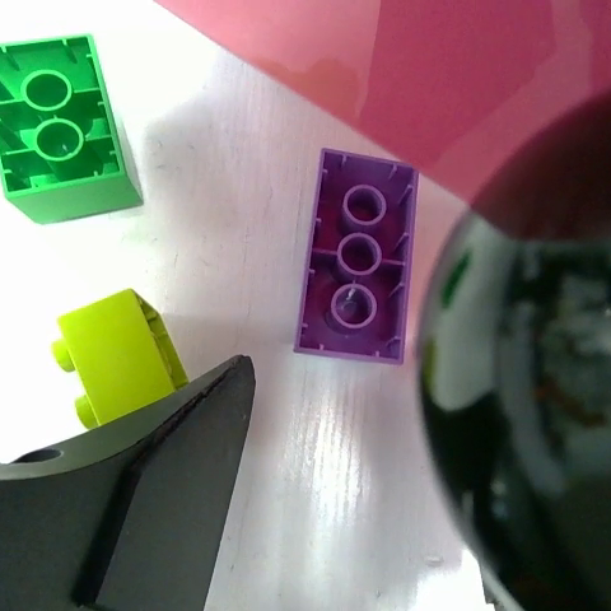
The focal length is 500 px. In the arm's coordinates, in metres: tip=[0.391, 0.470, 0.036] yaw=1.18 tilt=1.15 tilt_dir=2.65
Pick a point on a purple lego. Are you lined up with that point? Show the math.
Purple lego: pixel (362, 234)
Going straight down, the gripper lands at: (343, 373)
Offset right in the picture ≈ 0.000 m
Offset up in the picture ≈ 0.039 m
Picture right, in the arm's axes = (cos(yaw), sin(yaw)) = (cos(1.18), sin(1.18)) = (0.381, 0.925)
Picture up, in the arm's axes = (-sin(yaw), cos(yaw)) = (-0.925, 0.381)
Move = offset right * picture right + offset up * picture up = 0.000 * (0.381, 0.925) + 0.039 * (-0.925, 0.381) = (-0.036, 0.015) m
Goal = tip + move = (0.391, 0.470) + (-0.036, 0.015) = (0.355, 0.485) m
Distance to move = sqrt((-0.036)^2 + 0.015^2) = 0.039 m
Lined up (within 0.02 m)? 0.039 >= 0.02, so no
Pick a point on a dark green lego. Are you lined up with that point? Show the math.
Dark green lego: pixel (61, 166)
Going straight down, the gripper lands at: (343, 373)
Offset right in the picture ≈ -0.085 m
Offset up in the picture ≈ 0.052 m
Picture right, in the arm's axes = (cos(yaw), sin(yaw)) = (cos(1.18), sin(1.18)) = (0.381, 0.925)
Picture up, in the arm's axes = (-sin(yaw), cos(yaw)) = (-0.925, 0.381)
Move = offset right * picture right + offset up * picture up = -0.085 * (0.381, 0.925) + 0.052 * (-0.925, 0.381) = (-0.080, -0.059) m
Goal = tip + move = (0.391, 0.470) + (-0.080, -0.059) = (0.311, 0.411) m
Distance to move = sqrt((-0.080)^2 + (-0.059)^2) = 0.099 m
Lined up (within 0.02 m)? 0.099 >= 0.02, so no
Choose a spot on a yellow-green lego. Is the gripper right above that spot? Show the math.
Yellow-green lego: pixel (115, 340)
Going straight down, the gripper lands at: (343, 373)
Offset right in the picture ≈ -0.063 m
Offset up in the picture ≈ 0.002 m
Picture right, in the arm's axes = (cos(yaw), sin(yaw)) = (cos(1.18), sin(1.18)) = (0.381, 0.925)
Picture up, in the arm's axes = (-sin(yaw), cos(yaw)) = (-0.925, 0.381)
Move = offset right * picture right + offset up * picture up = -0.063 * (0.381, 0.925) + 0.002 * (-0.925, 0.381) = (-0.026, -0.058) m
Goal = tip + move = (0.391, 0.470) + (-0.026, -0.058) = (0.365, 0.412) m
Distance to move = sqrt((-0.026)^2 + (-0.058)^2) = 0.064 m
Lined up (within 0.02 m)? 0.064 >= 0.02, so no
